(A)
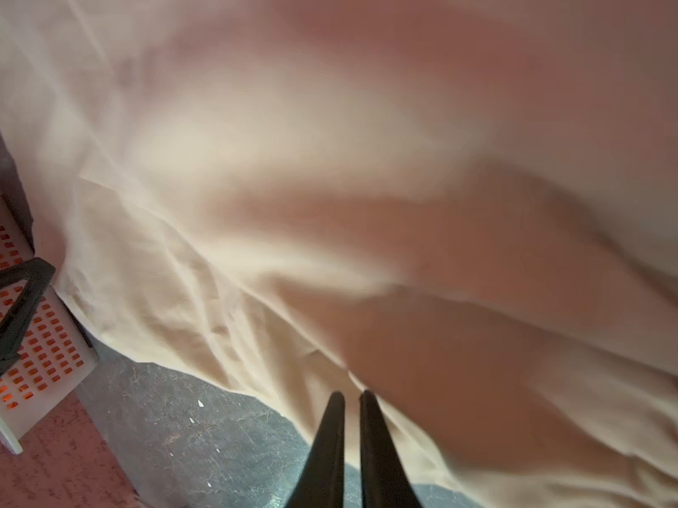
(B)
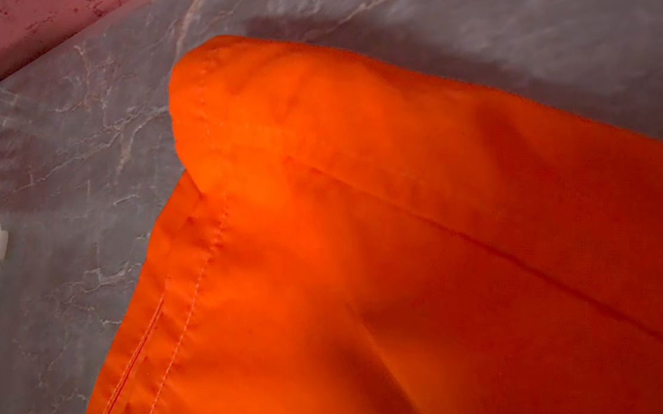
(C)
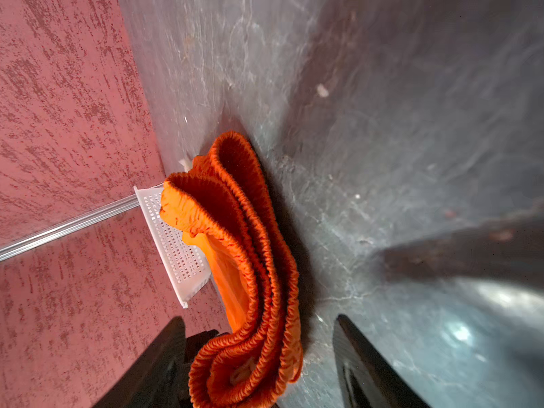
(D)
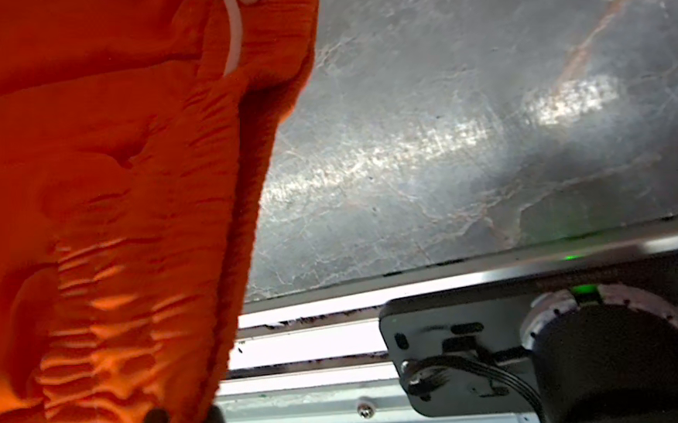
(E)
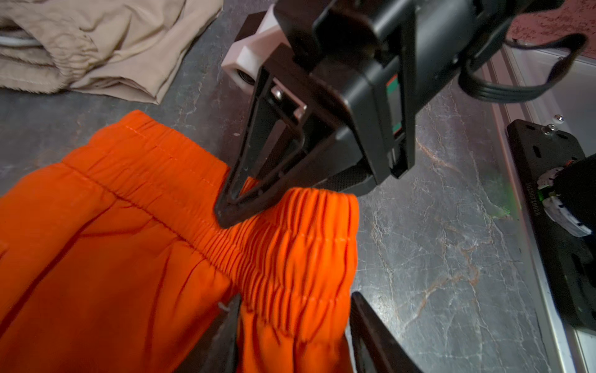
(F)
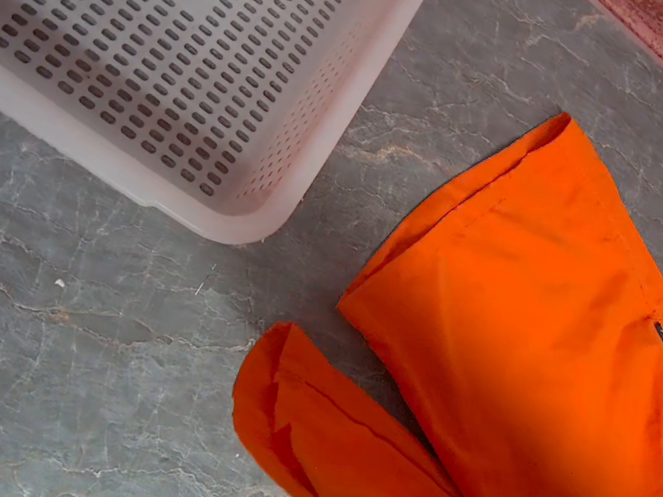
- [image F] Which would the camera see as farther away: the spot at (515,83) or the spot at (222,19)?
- The spot at (515,83)
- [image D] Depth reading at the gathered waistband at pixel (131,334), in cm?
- Approx. 10.9 centimeters
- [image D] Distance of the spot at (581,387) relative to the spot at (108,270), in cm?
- Approx. 16.6 centimeters
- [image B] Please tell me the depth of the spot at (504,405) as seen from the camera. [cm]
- Approx. 8.8 centimeters
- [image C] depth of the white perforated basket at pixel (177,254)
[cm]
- Approx. 60.3 centimeters
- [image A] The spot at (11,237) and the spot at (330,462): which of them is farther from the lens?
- The spot at (11,237)
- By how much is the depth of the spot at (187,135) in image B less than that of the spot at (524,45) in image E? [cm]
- 17.3 centimeters
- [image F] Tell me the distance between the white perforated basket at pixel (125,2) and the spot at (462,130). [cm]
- Approx. 28.4 centimeters
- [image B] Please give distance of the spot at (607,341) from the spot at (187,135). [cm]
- Approx. 14.3 centimeters
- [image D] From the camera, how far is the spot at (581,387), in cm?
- Approx. 21.4 centimeters
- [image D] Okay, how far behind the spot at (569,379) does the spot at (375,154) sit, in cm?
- Approx. 7.6 centimeters
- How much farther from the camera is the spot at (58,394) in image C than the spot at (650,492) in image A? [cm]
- 54.8 centimeters
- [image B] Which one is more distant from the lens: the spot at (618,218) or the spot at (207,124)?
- The spot at (207,124)
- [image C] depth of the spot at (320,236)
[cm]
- Approx. 12.4 centimeters
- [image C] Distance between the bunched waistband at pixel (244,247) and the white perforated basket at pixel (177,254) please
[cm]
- Approx. 54.1 centimeters
